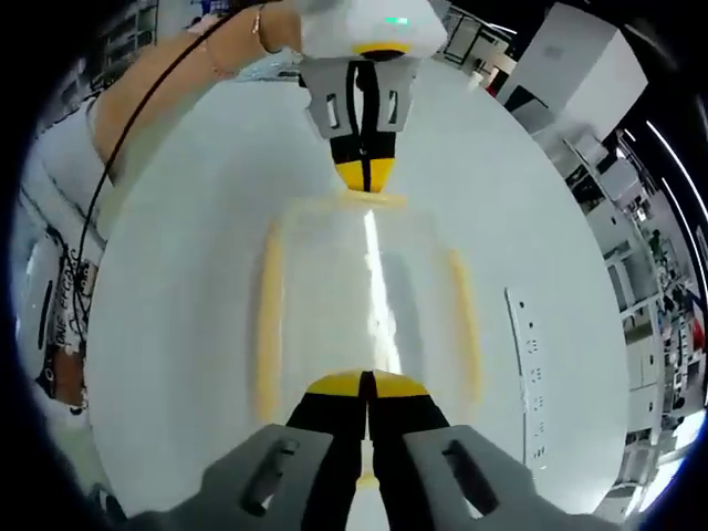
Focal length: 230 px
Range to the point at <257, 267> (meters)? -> 0.217 m
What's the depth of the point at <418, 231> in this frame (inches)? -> 11.2 in
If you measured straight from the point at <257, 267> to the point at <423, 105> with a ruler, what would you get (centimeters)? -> 56.9 cm
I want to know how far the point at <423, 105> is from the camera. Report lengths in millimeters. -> 491 mm
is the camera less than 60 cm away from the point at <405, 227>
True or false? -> true
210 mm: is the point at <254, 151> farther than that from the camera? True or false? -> true
